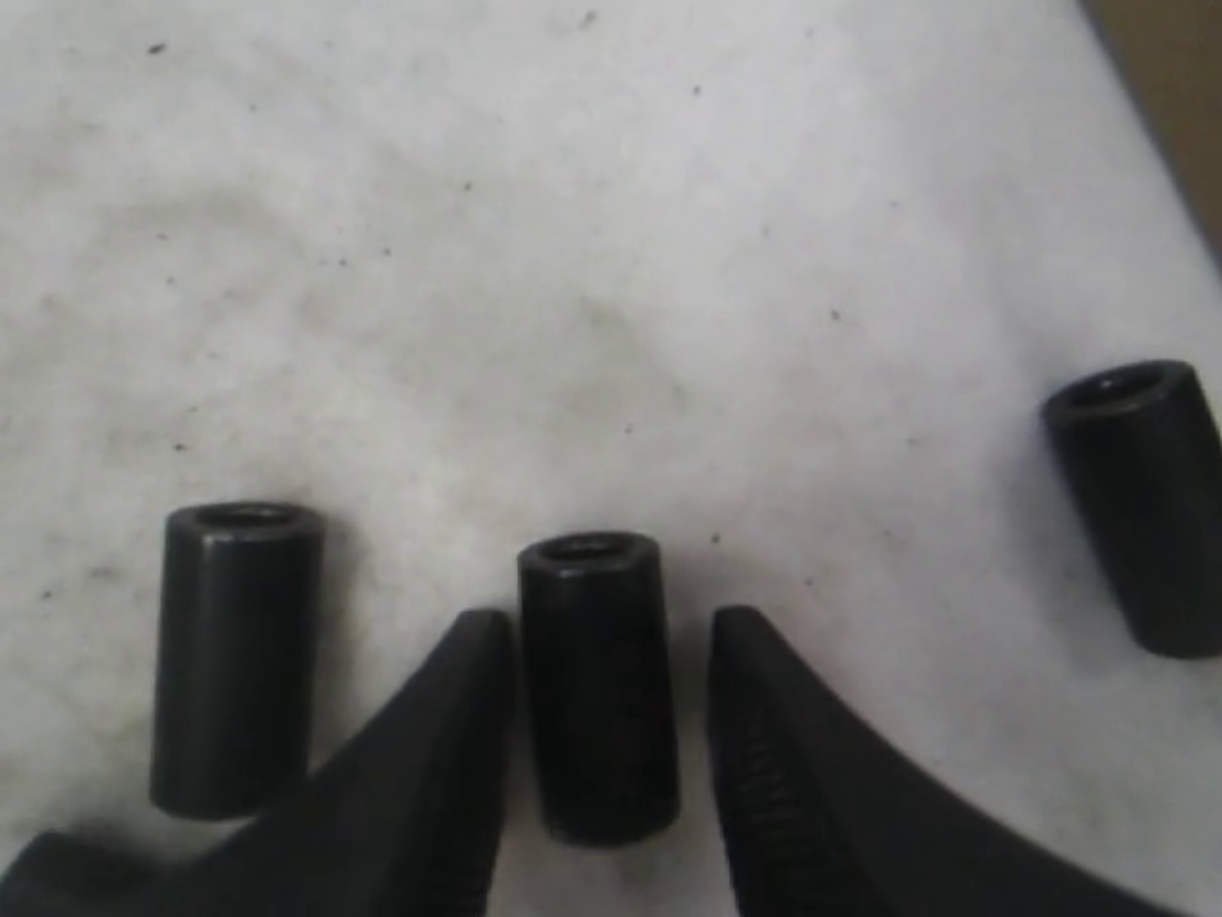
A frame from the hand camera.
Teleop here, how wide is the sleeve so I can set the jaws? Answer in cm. 1.7 centimetres
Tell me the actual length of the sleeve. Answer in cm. 3.6 centimetres
